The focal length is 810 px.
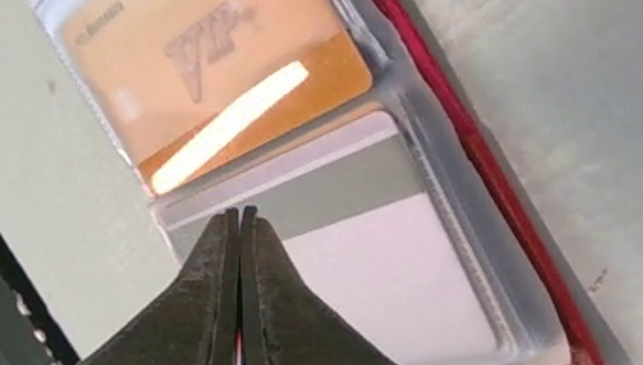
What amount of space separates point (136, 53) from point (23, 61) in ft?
0.232

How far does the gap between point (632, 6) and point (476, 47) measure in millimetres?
30

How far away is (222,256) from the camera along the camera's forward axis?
0.384 feet

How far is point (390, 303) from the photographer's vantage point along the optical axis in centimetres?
18.3

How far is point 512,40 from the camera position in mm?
154

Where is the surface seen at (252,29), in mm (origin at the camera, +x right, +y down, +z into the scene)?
(-15, -34, 176)

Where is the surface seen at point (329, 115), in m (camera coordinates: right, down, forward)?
(0.001, -0.014, 0.174)

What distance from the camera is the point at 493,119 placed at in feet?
0.537

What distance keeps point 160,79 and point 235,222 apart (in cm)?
7.6

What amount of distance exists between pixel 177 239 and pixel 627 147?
121 mm

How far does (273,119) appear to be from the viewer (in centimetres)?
18.4

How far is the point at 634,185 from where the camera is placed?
152 millimetres

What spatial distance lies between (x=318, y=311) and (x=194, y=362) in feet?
0.067

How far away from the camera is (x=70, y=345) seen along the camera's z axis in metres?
0.312

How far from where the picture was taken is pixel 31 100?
259 millimetres

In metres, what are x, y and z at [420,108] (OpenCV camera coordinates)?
(0.020, -0.015, 0.166)

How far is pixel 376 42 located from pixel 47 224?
16.8 cm

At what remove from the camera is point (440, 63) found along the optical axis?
6.49 inches
